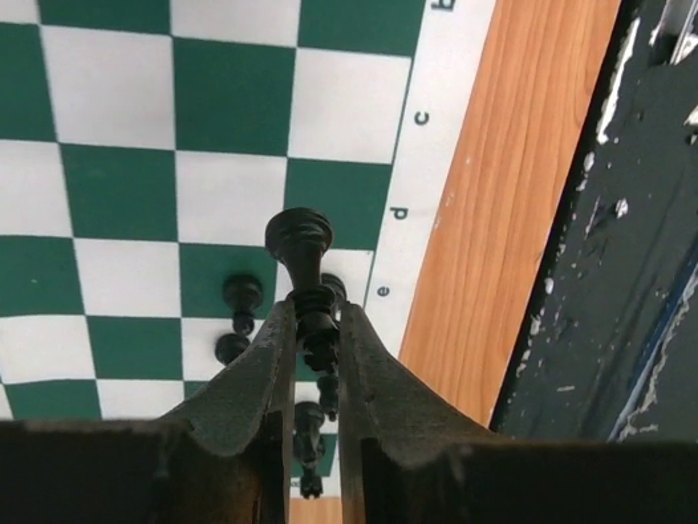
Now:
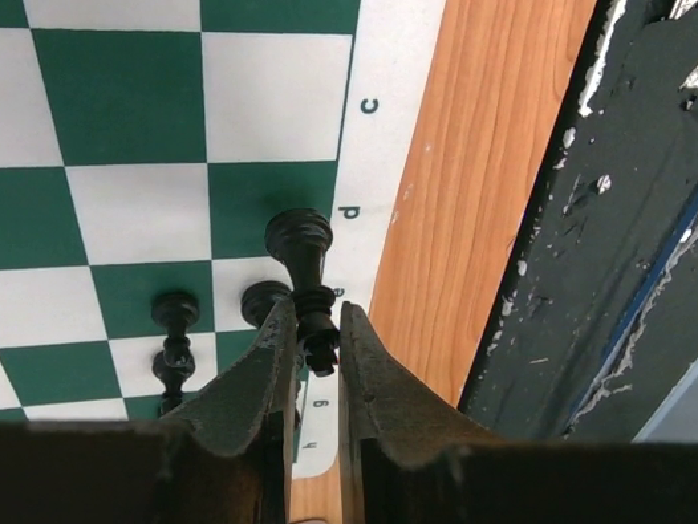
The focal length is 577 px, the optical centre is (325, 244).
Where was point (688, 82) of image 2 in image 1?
[690, 119]
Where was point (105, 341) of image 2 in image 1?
[178, 319]
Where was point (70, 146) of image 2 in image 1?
[183, 134]
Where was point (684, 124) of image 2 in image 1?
[690, 156]
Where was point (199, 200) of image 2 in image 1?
[276, 191]
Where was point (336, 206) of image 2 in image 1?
[388, 206]
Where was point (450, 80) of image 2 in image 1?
[488, 102]
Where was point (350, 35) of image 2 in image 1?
[410, 57]
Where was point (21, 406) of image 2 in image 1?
[95, 378]
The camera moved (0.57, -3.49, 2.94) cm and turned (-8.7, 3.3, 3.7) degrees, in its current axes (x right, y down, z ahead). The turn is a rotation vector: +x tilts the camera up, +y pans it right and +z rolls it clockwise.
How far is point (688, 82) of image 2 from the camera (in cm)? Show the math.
Same point in image 1: (690, 119)
Lens distortion: small
Corrected for the turn = (690, 119) rotated by (8.7, -3.3, -3.7) degrees = (650, 6)
Disparity in y = 6 − 82 = -76 px
Pixels from centre = 6 − 244 = -238 px
Depth = (focal length × move down − pixels from centre × move ahead) / disparity = (577 × (-3.49) − (-238) × 2.94) / (-76) = (-2013.73 − (-699.72)) / (-76) = -1314.01 / (-76) = 17.3 cm
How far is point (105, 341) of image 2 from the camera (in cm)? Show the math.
Same point in image 1: (178, 319)
Lens distortion: small
Corrected for the turn = (178, 319) rotated by (8.7, -3.3, -3.7) degrees = (146, 242)
Disparity in y = 242 − 341 = -99 px
Pixels from centre = 242 − 244 = -2 px
Depth = (focal length × move down − pixels from centre × move ahead) / disparity = (577 × (-3.49) − (-2) × 2.94) / (-99) = (-2013.73 − (-5.88)) / (-99) = -2007.85 / (-99) = 20.3 cm
